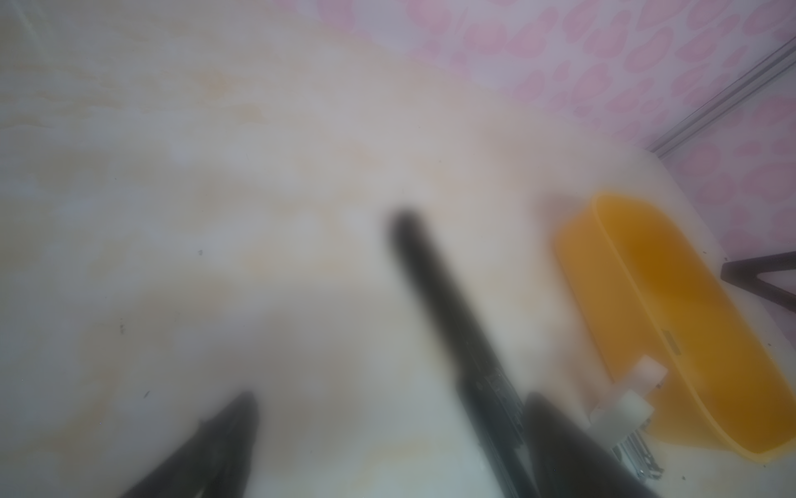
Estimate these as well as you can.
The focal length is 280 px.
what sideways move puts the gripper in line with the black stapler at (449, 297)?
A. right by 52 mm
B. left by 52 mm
A
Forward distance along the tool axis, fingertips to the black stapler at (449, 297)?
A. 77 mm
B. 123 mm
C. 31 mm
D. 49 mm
B
